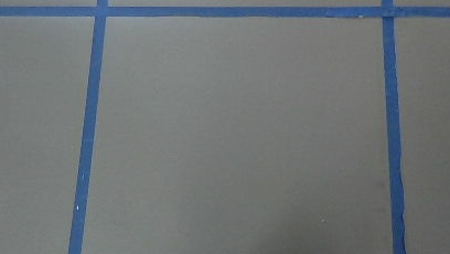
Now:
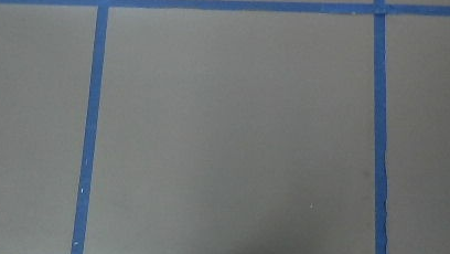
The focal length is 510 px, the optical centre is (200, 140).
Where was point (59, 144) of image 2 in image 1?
[53, 159]
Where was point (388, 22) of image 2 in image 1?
[397, 25]
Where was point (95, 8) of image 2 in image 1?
[92, 18]
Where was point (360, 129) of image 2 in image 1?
[372, 137]
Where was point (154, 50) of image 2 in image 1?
[153, 59]
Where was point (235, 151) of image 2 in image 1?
[240, 163]
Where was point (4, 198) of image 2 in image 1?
out of view
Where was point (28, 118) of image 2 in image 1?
[21, 133]
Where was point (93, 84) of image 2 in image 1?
[89, 96]
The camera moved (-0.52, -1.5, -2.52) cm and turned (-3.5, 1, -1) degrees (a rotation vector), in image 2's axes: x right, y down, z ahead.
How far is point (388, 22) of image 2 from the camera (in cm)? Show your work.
Match in image 1: (397, 25)
Lens distortion: small
With the camera's turn undone = (397, 25) rotated by (3.5, -1, 1) degrees = (392, -4)
Disparity in y = -4 - 22 = -26 px
Pixels from centre = -4 - 140 = -144 px
Depth = (focal length * move down - pixels from centre * move ahead) / disparity = (510 * (-1.5) - (-144) * (-2.52)) / (-26) = (-765 - 362.88) / (-26) = -1127.88 / (-26) = 43.4 cm
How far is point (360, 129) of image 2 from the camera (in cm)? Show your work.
Match in image 1: (372, 137)
Lens distortion: small
With the camera's turn undone = (372, 137) rotated by (3.5, -1, 1) degrees = (363, 109)
Disparity in y = 109 - 129 = -20 px
Pixels from centre = 109 - 140 = -31 px
Depth = (focal length * move down - pixels from centre * move ahead) / disparity = (510 * (-1.5) - (-31) * (-2.52)) / (-20) = (-765 - 78.12) / (-20) = -843.12 / (-20) = 42.2 cm
